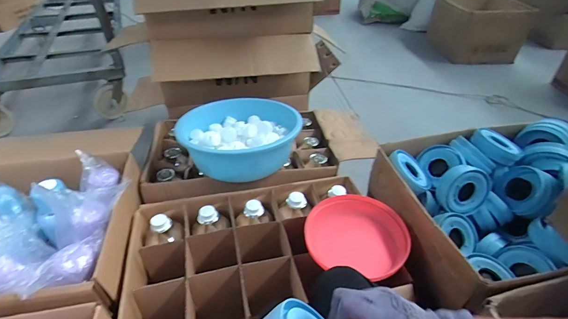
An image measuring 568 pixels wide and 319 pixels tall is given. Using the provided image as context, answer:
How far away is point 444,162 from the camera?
36.21 inches

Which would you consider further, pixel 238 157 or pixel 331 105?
pixel 331 105

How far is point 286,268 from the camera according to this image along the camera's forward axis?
0.747m

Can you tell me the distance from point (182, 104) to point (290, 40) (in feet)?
1.633

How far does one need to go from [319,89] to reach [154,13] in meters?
1.225

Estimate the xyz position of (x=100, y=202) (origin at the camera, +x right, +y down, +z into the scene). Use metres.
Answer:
(-0.447, 0.104, 0.776)

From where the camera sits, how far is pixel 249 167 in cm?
89.3

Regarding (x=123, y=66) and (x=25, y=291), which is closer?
(x=25, y=291)

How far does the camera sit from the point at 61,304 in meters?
0.606

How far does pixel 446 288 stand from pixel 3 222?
3.079ft

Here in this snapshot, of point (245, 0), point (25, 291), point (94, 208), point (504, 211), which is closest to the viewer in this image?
point (25, 291)

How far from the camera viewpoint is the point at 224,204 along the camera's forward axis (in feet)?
2.947

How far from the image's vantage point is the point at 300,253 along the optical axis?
0.757 meters

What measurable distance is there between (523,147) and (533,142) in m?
0.036

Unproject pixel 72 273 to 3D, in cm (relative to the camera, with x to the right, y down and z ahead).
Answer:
(-41.8, 22.6, 62.6)

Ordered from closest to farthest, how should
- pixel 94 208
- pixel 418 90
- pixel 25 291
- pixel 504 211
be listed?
pixel 25 291, pixel 94 208, pixel 504 211, pixel 418 90

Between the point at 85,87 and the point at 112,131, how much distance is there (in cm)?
114.8

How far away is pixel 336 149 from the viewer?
3.365 ft

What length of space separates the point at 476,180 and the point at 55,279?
97.6cm

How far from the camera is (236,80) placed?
1227 mm

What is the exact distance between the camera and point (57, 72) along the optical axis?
60.45 inches

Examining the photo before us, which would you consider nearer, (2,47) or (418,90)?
(2,47)

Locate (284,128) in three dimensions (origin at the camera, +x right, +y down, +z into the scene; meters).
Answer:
(0.000, -0.101, 1.029)
